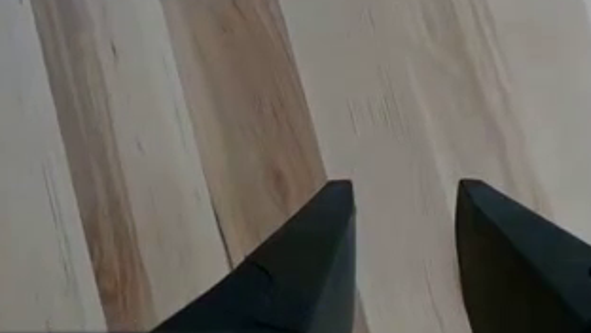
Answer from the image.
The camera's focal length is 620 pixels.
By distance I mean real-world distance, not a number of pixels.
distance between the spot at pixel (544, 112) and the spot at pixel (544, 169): 1 in
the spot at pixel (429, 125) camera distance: 10 in
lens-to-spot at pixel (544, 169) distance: 10 in
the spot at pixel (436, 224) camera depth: 10 in
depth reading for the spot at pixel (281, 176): 9 in
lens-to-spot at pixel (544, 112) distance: 10 in
